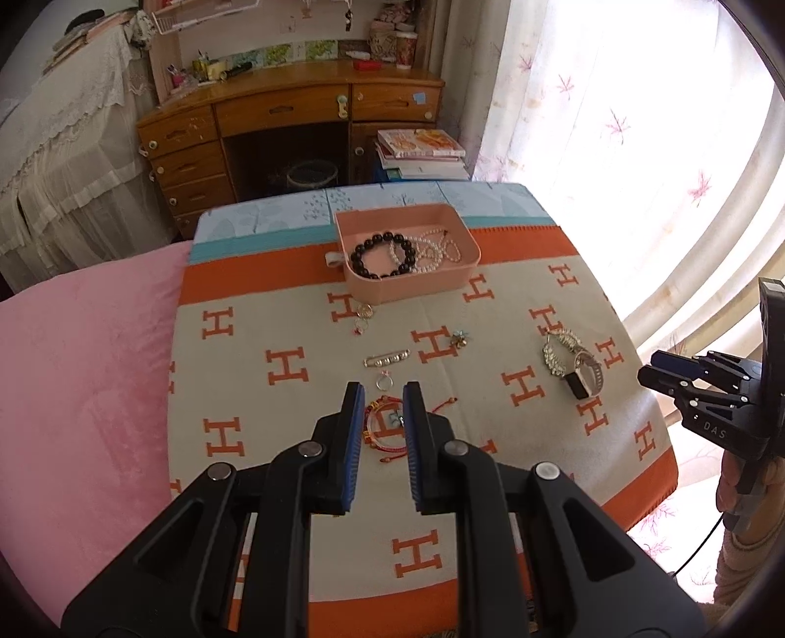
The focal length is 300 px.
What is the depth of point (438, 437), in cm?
8.4
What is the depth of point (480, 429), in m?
0.301
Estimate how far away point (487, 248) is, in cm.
45.6
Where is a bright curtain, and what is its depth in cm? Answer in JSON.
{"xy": [613, 122], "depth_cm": 35.3}
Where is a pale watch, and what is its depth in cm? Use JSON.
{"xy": [586, 375], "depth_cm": 33.9}
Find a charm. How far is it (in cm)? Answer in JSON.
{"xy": [460, 338], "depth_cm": 35.3}
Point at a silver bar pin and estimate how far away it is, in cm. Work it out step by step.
Position in the image: (387, 360)
Edges: (363, 364), (409, 355)
Apparent size = √((409 - 363)² + (364 - 355)²) = 47 px
Actual size ≈ 5.4 cm
Depth = focal length · actual size / apparent size = 300 · 5.4 / 47 = 34.5 cm
